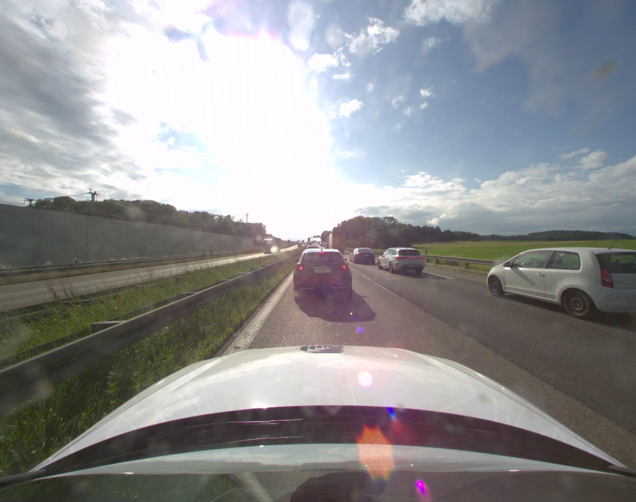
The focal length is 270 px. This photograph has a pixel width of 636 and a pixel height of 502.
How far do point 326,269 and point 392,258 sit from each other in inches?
320

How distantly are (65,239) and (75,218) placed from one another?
8.16 ft

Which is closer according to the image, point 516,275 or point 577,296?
point 577,296

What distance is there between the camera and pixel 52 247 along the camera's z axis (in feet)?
82.9

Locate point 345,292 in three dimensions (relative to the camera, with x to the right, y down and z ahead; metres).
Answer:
(0.81, 1.22, 7.99)

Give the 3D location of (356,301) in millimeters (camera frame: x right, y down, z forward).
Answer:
(1035, 1352, 7213)

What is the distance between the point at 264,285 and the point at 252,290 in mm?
2097

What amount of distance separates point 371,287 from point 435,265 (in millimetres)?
11806

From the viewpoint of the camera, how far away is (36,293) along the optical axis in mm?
11690

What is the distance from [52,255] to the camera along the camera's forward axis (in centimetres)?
2524

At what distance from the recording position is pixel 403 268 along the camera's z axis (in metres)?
14.0

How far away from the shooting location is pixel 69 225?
26955mm

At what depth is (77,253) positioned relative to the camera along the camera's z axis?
28.0m

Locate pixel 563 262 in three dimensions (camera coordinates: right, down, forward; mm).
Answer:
(5605, 264, 6073)

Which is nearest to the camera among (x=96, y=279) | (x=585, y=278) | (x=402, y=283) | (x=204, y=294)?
(x=204, y=294)

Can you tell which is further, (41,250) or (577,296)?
(41,250)

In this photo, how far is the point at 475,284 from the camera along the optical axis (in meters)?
10.1

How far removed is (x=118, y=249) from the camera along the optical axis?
110 ft

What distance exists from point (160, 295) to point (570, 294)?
8.25 meters

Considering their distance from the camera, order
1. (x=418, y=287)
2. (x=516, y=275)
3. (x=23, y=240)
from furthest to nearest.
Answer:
(x=23, y=240) > (x=418, y=287) > (x=516, y=275)

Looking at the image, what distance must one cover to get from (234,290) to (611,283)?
8254mm

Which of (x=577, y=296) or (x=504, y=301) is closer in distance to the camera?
(x=577, y=296)

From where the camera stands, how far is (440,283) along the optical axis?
10528 millimetres
